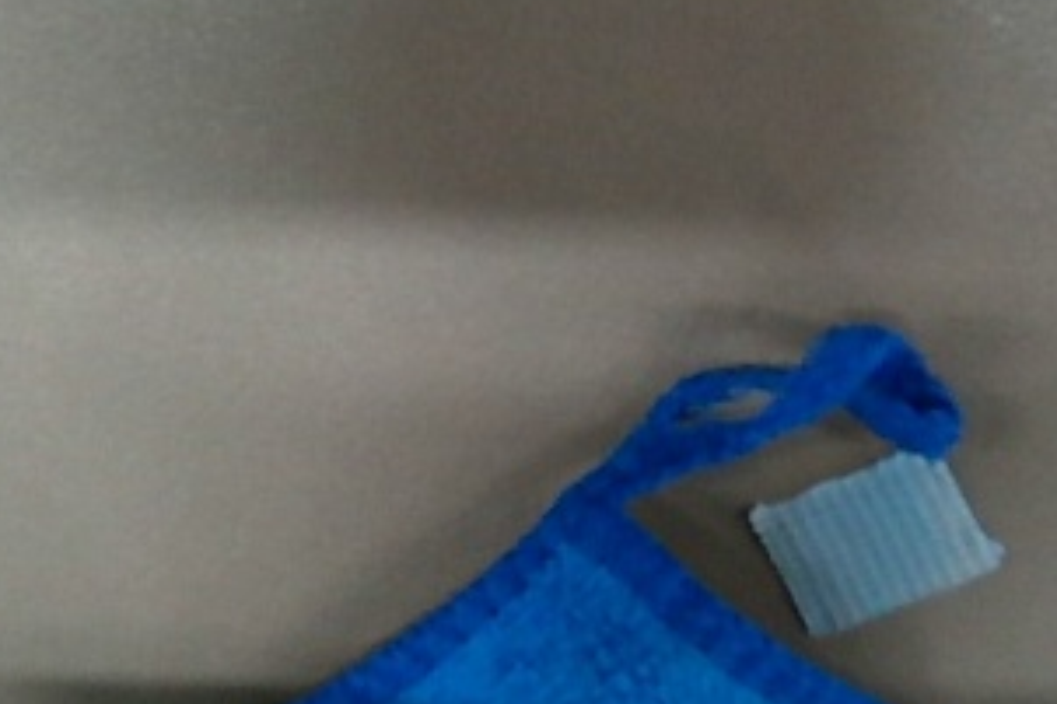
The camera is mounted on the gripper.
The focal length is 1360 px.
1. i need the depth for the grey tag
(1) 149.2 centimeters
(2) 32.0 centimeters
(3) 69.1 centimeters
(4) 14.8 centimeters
4
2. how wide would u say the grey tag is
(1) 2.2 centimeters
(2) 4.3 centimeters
1
